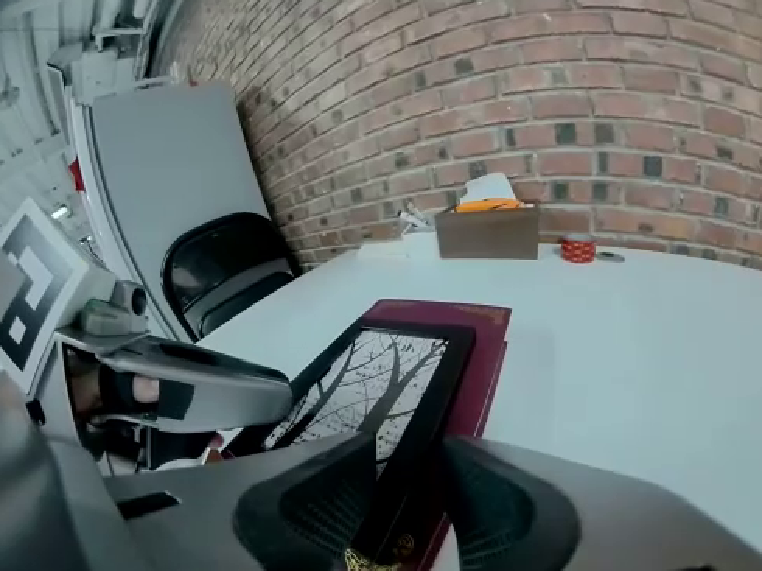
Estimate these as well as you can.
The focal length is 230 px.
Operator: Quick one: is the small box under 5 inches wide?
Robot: Yes
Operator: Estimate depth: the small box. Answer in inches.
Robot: Roughly 15.7 inches
